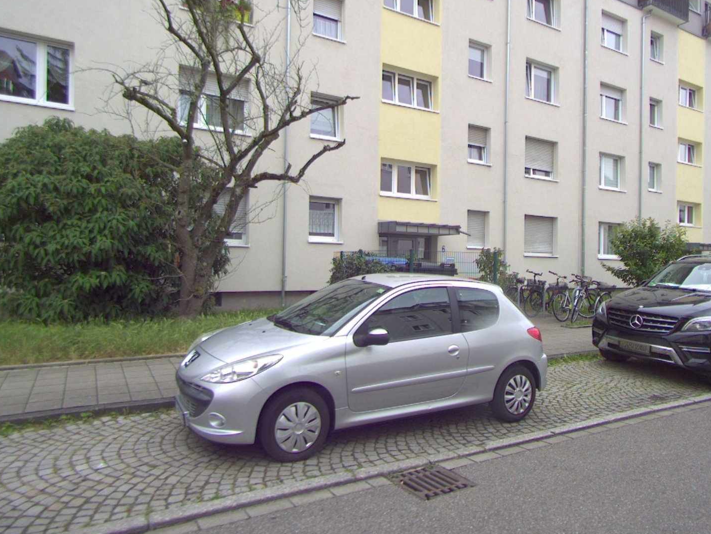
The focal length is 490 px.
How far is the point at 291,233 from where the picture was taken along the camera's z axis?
43.9ft

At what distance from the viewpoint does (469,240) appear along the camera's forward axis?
1671cm

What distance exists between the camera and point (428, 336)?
462 centimetres

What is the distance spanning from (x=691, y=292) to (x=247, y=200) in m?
9.77

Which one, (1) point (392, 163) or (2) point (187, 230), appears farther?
(1) point (392, 163)

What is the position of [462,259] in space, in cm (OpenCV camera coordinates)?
(357, -23, 1631)

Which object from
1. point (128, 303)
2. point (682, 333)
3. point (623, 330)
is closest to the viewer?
point (682, 333)

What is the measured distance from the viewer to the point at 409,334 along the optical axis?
14.6 ft

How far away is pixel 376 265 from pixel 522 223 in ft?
33.5

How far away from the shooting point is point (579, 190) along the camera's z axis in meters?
19.1

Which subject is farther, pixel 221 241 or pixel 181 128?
pixel 221 241

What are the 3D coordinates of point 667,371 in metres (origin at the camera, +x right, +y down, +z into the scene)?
(4.71, 1.51, 7.35)

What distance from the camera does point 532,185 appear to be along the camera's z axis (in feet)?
58.8

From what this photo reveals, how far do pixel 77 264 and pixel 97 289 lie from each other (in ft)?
1.87

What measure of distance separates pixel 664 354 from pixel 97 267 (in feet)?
29.2

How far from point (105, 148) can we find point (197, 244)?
7.27 ft

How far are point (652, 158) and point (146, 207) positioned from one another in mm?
21388

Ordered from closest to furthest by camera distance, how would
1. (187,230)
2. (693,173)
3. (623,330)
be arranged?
(623,330) → (187,230) → (693,173)

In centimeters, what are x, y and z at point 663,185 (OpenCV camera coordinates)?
(1397, -354, 2198)

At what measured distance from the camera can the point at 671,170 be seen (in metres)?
22.3

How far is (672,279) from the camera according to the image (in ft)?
29.4

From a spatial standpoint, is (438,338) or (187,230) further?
(187,230)

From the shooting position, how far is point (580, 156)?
1905 centimetres
